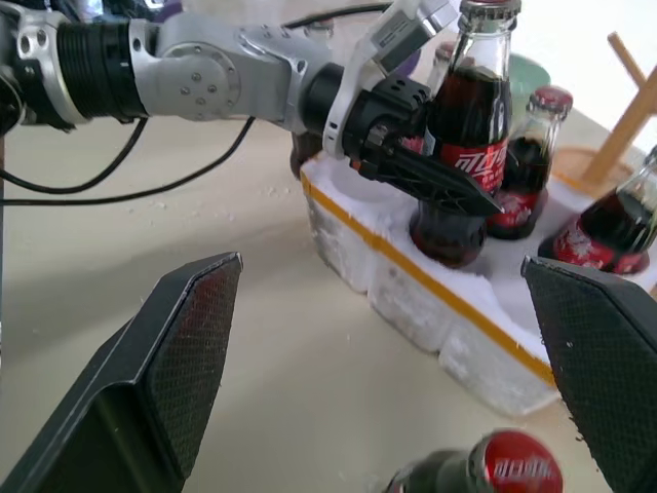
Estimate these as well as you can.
(1) Quick one: depth of point (544, 214), in centimetres? Reply in plain English.
Solution: Depth: 33.8 centimetres.
(2) How do point (438, 291) and point (618, 356) compare, which is closer to the camera? Reply in plain English.
Solution: Point (618, 356), it seems.
(3) Is it point (611, 333) or point (545, 261) that's farther from the camera? Reply in plain English.
Solution: Point (545, 261), by depth.
(4) From the camera, how far is point (355, 130), in centimetres? Reply in plain English.
Solution: Approximately 24.2 centimetres.
(5) Tell me how far into the scene point (555, 290) sits, measured from the camera. In centimetres, please. Reply in plain English.
Solution: Looks like 8.8 centimetres.
